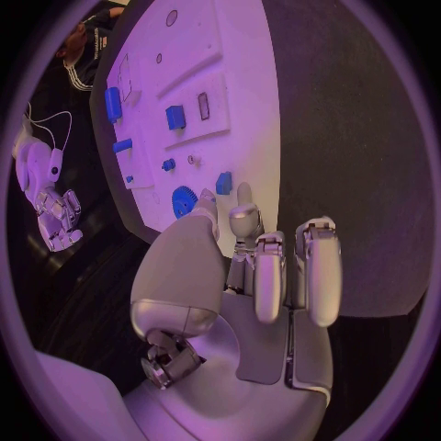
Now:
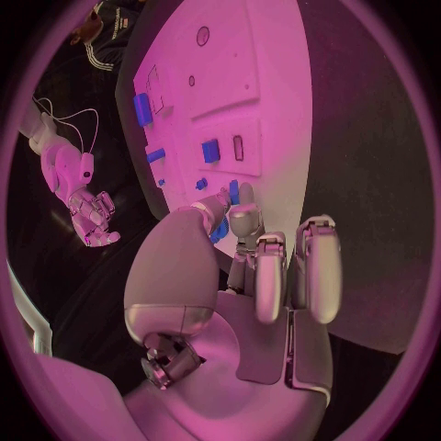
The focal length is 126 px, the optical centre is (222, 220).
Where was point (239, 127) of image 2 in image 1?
[203, 84]
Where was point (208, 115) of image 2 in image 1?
[173, 86]
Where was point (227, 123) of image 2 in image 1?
[192, 85]
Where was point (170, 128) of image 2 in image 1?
[138, 115]
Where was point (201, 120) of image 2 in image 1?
[167, 94]
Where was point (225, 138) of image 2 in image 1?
[190, 100]
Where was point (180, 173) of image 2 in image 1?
[148, 162]
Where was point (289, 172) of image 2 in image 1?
[259, 116]
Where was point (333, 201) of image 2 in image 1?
[311, 137]
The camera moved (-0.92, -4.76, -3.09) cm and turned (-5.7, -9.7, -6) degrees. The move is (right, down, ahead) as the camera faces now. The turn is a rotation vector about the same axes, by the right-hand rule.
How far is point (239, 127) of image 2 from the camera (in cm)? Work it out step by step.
In image 1: (203, 84)
Lens distortion: too large to triangulate
Depth: about 12.8 cm
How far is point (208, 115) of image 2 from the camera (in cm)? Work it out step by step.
In image 1: (173, 86)
Lens distortion: too large to triangulate
Depth: about 15.1 cm
